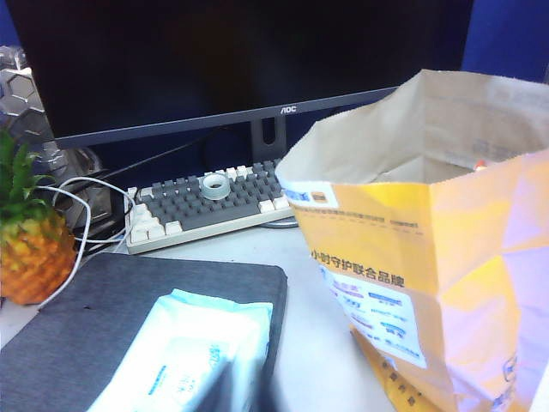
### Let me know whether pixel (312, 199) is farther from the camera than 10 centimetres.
Yes.

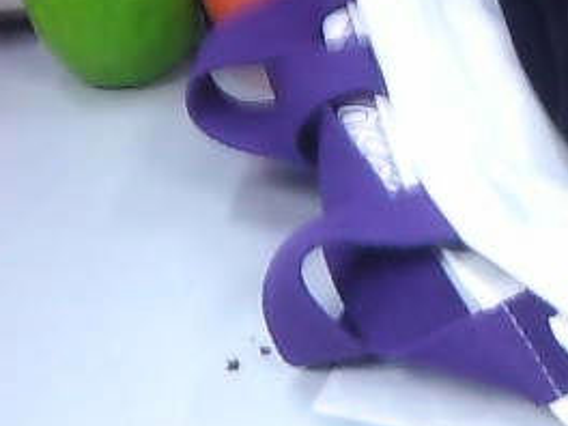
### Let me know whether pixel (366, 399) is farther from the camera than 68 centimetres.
No.

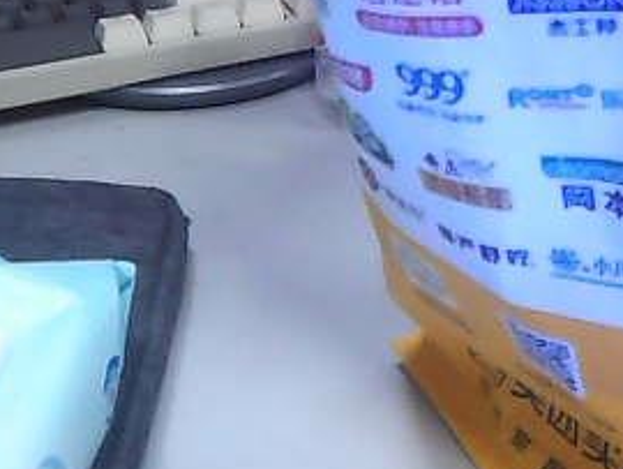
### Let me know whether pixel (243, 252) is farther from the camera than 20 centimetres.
Yes.

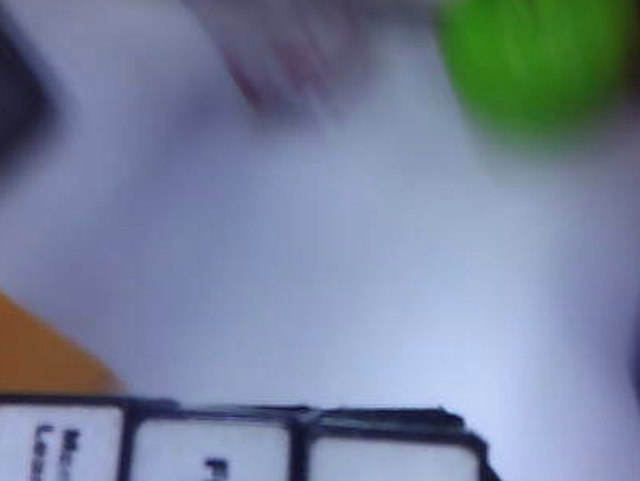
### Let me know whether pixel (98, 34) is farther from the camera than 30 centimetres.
Yes.

